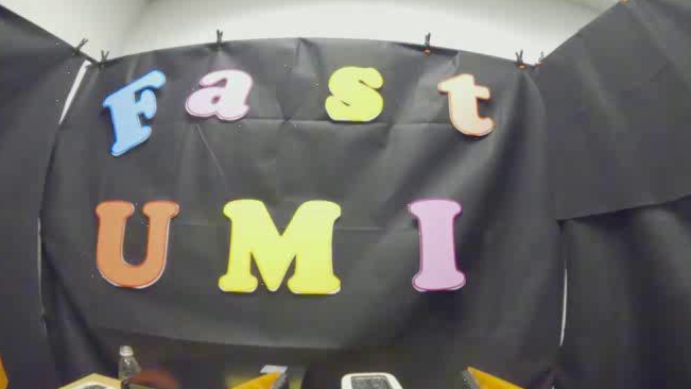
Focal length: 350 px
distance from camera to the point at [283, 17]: 1279 mm
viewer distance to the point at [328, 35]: 1257 mm
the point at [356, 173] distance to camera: 1069 mm
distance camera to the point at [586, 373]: 710 mm
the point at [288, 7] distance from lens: 1306 mm
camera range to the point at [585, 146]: 900 mm
